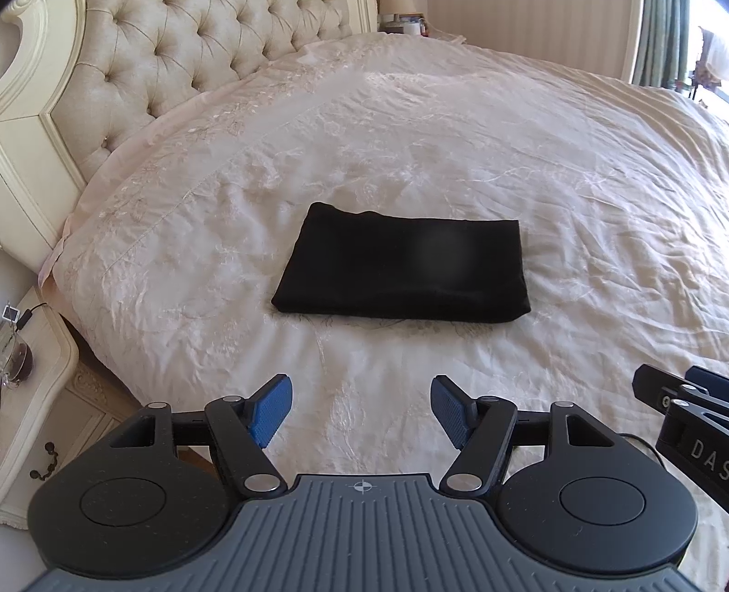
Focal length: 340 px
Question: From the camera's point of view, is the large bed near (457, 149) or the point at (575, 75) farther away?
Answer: The point at (575, 75) is the farther one.

